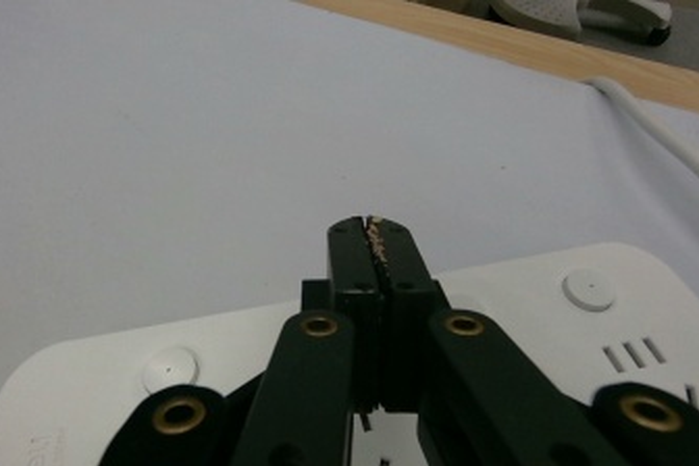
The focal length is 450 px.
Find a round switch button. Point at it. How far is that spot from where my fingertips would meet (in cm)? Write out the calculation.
Where the fingertips would meet: at (361, 275), depth ≈ 11.2 cm
Round switch button: at (587, 288), depth ≈ 13.9 cm
Forward = object depth − fingertip depth = 13.9 − 11.2 = 2.7 cm
Right of the fingertips ≈ 7.2 cm
Down from the fingertips ≈ 0.5 cm
Straight-line distance = √(forward² + right² + down²) = √(2.7² + 7.2² + 0.5²) = 7.7 cm
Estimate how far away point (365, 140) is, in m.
0.250
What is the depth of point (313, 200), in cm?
21.7
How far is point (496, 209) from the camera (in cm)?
21.2
